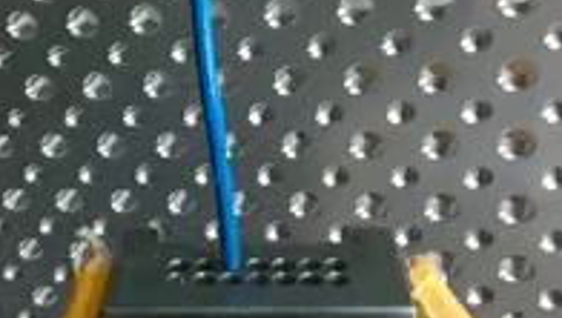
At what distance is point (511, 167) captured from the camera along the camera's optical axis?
9.39 inches

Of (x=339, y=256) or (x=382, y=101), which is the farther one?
(x=382, y=101)

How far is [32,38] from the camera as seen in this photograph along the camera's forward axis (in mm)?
254

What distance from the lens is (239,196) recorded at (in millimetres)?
261

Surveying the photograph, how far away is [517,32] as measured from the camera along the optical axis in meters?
0.221

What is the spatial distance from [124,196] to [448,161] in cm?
10.3

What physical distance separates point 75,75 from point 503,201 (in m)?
0.130

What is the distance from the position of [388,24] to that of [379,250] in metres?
0.118

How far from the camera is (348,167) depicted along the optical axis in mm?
250

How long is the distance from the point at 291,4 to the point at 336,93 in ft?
0.091

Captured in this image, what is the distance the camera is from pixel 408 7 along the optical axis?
0.224m

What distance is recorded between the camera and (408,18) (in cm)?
22.5

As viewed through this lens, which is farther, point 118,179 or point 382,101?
point 118,179

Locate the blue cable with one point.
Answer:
[202, 44]

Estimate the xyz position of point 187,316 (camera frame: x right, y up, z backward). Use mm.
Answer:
(-12, -20, -109)

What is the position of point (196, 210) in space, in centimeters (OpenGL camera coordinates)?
(-2.7, -1.6, -27.0)

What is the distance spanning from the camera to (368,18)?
22.8 centimetres

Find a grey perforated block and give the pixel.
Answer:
[262,282]
